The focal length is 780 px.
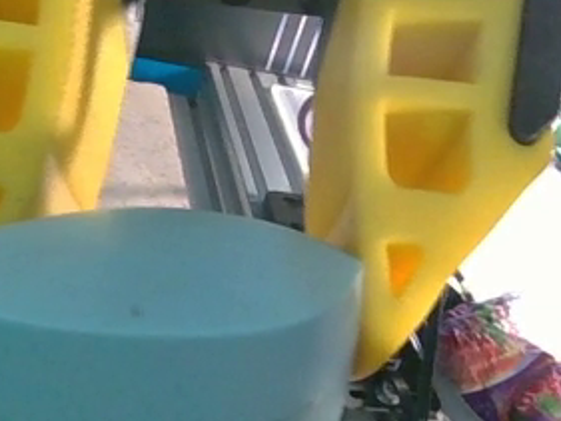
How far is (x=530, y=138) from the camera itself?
0.309ft

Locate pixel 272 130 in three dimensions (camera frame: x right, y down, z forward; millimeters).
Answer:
(-8, -68, 666)

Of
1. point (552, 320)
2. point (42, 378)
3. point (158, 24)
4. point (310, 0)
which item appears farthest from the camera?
point (158, 24)

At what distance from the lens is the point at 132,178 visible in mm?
543

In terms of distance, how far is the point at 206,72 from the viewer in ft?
2.378

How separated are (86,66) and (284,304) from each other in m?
0.051

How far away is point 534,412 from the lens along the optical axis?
1.407ft

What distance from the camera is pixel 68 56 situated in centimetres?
9.0

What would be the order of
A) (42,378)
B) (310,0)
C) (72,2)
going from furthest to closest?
(310,0)
(72,2)
(42,378)

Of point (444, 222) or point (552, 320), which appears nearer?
point (444, 222)

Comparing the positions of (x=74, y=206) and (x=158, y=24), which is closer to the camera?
(x=74, y=206)

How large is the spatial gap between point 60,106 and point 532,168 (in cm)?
5.6

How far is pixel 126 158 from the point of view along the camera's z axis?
1.841ft

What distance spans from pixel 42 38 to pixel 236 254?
0.119 ft

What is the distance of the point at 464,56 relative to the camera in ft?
0.322

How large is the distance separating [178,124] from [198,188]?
3.81 inches

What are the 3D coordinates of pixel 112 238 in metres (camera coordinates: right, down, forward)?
(-0.016, 0.003, 0.075)

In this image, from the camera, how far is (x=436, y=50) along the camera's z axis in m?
0.099

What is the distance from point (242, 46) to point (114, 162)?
23.4 cm

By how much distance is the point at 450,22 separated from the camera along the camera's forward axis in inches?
3.74

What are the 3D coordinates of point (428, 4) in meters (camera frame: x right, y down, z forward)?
(0.018, -0.025, 0.094)

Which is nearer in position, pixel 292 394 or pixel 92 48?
pixel 292 394
